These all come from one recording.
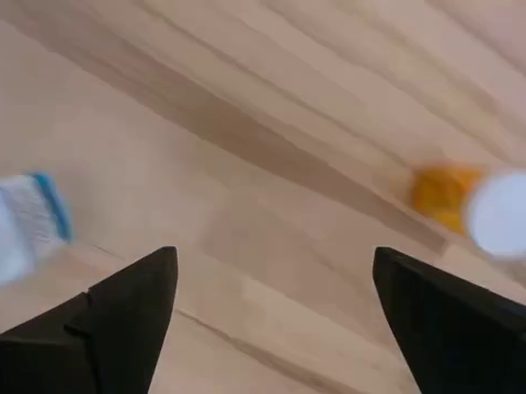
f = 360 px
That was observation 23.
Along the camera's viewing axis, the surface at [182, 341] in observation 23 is 10.0 inches out.
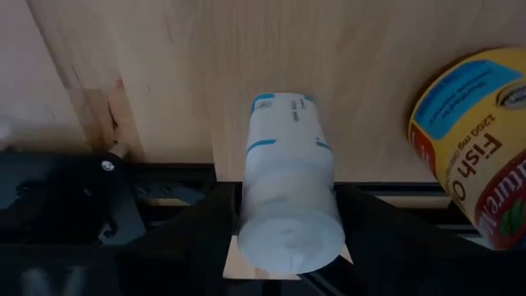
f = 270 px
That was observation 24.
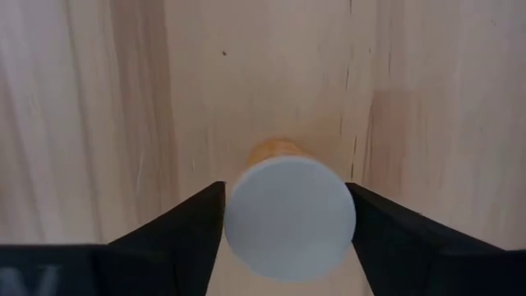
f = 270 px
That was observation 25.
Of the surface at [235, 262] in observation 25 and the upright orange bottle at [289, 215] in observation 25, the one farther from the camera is the surface at [235, 262] in observation 25.
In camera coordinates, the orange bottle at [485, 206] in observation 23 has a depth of 7.3 inches.
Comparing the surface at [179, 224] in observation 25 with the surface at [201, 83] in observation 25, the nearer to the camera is the surface at [179, 224] in observation 25.
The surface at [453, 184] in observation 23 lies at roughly 8.4 inches from the camera.
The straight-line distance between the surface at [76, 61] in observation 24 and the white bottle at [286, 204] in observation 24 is 7.6 inches.
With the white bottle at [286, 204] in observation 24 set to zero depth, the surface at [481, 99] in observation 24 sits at 0.9 inches.
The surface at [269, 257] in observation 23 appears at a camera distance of 9.8 inches.
